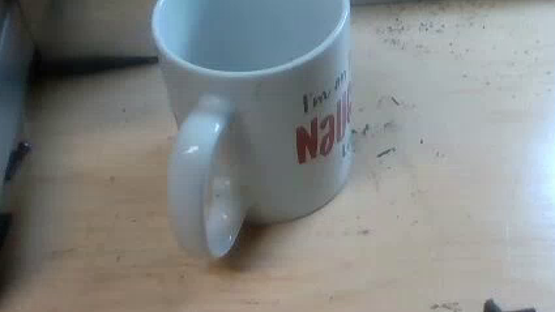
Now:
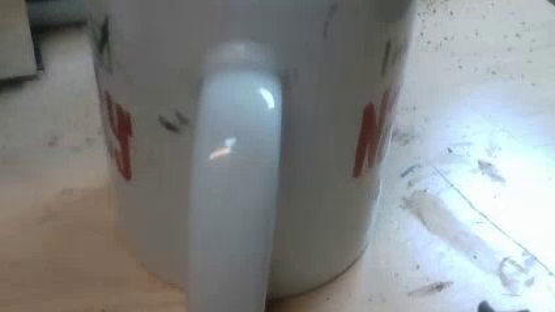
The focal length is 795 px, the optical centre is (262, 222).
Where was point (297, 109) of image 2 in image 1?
[250, 128]
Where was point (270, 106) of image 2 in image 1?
[215, 133]
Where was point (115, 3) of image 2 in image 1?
[163, 62]
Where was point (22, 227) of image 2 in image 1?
[141, 158]
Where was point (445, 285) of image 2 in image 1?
[369, 231]
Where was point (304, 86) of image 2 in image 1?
[252, 117]
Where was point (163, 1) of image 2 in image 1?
[180, 69]
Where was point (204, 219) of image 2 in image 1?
[174, 185]
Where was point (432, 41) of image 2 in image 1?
[457, 50]
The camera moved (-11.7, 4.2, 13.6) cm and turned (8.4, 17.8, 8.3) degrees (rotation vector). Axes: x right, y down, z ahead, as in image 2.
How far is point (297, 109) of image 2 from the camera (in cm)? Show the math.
In image 1: (250, 128)
Lens distortion: small
With the camera's turn undone = (250, 128) rotated by (-8.4, -17.8, -8.3) degrees = (-11, 265)
Disparity in x = -11 - 297 = -308 px
Pixels from centre = -11 - 262 = -273 px
Depth = (focal length * move right - pixels from centre * move ahead) / disparity = (795 * (-11.7) - (-273) * 13.6) / (-308) = (-9301.5 - (-3712.8)) / (-308) = -5588.7 / (-308) = 18.1 cm
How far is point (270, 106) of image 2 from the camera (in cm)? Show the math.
In image 1: (215, 133)
Lens distortion: small
With the camera's turn undone = (215, 133) rotated by (-8.4, -17.8, -8.3) degrees = (-50, 275)
Disparity in x = -50 - 270 = -320 px
Pixels from centre = -50 - 262 = -312 px
Depth = (focal length * move right - pixels from centre * move ahead) / disparity = (795 * (-11.7) - (-312) * 13.6) / (-320) = (-9301.5 - (-4243.2)) / (-320) = -5058.3 / (-320) = 15.8 cm
